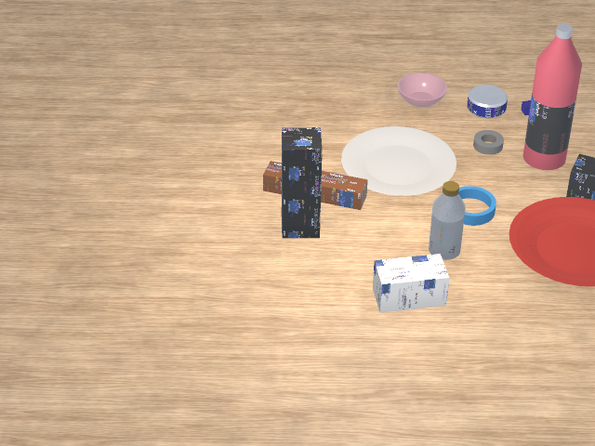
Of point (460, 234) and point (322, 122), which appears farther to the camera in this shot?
point (322, 122)

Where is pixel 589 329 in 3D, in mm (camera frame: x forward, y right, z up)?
(2418, 520, -189)

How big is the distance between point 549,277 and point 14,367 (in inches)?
38.26

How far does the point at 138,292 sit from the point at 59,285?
0.477ft

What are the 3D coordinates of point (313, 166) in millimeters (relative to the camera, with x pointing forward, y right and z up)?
(2492, 30, 103)

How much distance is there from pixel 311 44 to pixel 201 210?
65.0cm

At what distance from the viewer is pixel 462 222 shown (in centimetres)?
251.8

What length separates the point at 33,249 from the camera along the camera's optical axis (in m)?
2.570

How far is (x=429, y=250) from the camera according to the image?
8.437 ft

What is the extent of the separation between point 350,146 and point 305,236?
0.294m

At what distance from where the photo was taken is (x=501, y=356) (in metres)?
2.364

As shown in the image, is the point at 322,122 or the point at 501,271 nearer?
the point at 501,271

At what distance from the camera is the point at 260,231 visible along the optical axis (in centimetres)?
261.7

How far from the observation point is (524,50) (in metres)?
3.124

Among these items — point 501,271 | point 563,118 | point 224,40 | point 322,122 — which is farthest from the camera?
point 224,40

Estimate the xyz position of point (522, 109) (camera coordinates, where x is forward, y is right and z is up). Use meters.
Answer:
(2.934, 0.485, 0.246)

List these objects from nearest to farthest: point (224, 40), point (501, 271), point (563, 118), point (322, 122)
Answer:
point (501, 271), point (563, 118), point (322, 122), point (224, 40)

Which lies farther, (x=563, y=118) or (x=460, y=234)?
(x=563, y=118)

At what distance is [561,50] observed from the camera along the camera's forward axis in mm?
2619

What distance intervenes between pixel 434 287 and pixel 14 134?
0.989 meters

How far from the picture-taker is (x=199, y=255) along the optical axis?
256.0cm

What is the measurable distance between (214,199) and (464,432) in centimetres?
74.8

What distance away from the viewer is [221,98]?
296.1 cm
